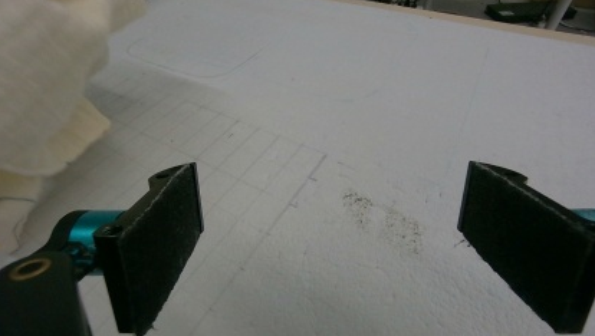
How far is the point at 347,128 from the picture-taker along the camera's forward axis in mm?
235

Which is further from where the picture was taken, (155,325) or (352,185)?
(352,185)

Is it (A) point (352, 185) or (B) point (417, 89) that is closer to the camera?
(A) point (352, 185)

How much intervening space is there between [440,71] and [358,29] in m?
0.11

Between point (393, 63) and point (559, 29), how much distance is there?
205.9 centimetres

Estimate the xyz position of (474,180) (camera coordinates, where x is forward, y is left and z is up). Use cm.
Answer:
(9.3, -5.3, -0.4)

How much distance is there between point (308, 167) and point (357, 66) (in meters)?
0.14

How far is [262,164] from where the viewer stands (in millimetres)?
212

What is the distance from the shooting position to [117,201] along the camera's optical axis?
196mm

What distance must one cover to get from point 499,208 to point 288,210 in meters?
0.12

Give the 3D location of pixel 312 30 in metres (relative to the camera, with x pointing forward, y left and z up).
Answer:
(0.352, -0.017, 0.155)

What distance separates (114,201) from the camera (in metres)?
0.20

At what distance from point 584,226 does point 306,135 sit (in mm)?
180

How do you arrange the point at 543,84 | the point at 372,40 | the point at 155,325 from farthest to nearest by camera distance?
the point at 372,40 → the point at 543,84 → the point at 155,325

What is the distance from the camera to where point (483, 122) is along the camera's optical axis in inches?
9.15

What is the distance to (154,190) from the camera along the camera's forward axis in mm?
77

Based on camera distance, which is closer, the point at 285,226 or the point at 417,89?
the point at 285,226

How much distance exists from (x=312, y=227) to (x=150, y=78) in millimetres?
225

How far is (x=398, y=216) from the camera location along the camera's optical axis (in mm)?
180

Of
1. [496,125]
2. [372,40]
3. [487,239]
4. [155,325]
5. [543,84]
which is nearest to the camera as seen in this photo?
[487,239]

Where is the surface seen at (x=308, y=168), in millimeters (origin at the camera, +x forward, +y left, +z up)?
(208, -7, 0)

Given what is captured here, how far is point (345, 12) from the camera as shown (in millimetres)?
384

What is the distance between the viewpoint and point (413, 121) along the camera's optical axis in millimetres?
237
